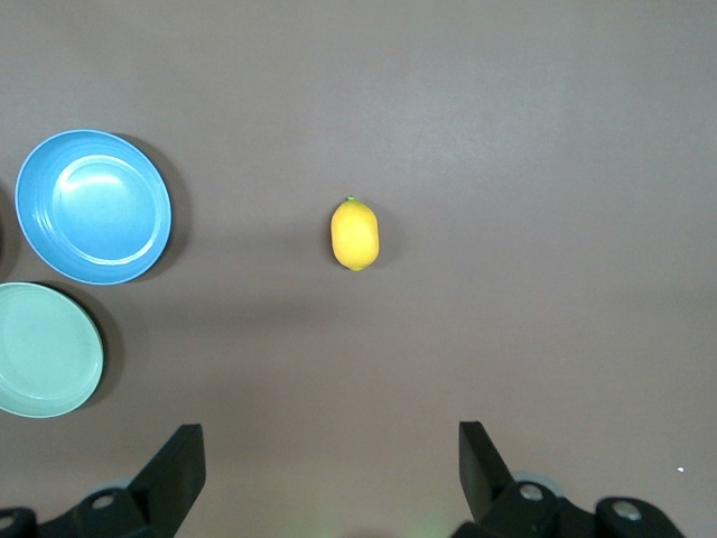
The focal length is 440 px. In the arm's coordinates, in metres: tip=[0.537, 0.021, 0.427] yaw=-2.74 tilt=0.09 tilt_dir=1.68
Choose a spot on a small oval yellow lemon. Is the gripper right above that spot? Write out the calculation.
Small oval yellow lemon: pixel (354, 224)
Spot straight below the gripper: (357, 259)
Gap right in the picture ≈ -0.003 m
Gap up in the picture ≈ 0.042 m
Picture right, in the arm's axes = (cos(yaw), sin(yaw)) = (cos(-2.74), sin(-2.74)) = (-0.920, -0.391)
Picture up, in the arm's axes = (-sin(yaw), cos(yaw)) = (0.391, -0.920)
Move = gap right × picture right + gap up × picture up = -0.003 × (-0.920, -0.391) + 0.042 × (0.391, -0.920) = (0.019, -0.037) m
Goal = tip + move = (0.537, 0.021) + (0.019, -0.037) = (0.556, -0.016) m
Length of the move = √(0.019² + (-0.037)²) = 0.042 m
Lined up (within 0.02 m)? 0.042 ≥ 0.02, so no
